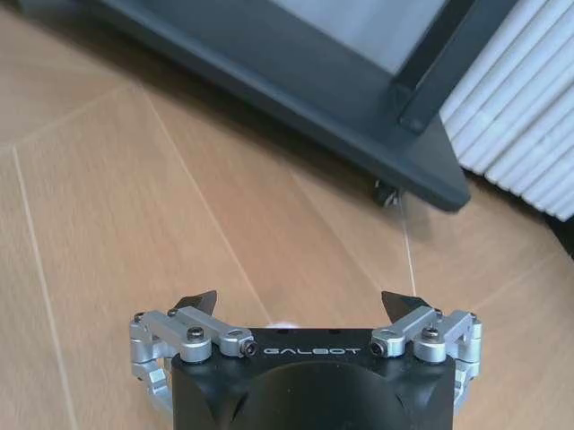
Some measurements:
- Which one is deeper in the image, the point at (81, 227) or the point at (108, 15)?
- The point at (108, 15).
- Can you see whether the point at (389, 141) or the point at (538, 45) is farther from the camera?
- The point at (538, 45).
- Is the camera more than 65 cm away from the point at (39, 55)? True or false?
- False.
- nearer the camera? the point at (83, 250) or the point at (155, 95)
- The point at (83, 250).
- What's the straight distance from the point at (39, 55) over to the point at (108, 15)?
- 8.4 cm.
- How far is the point at (81, 227) from the point at (83, 250)?
- 2.1 cm.
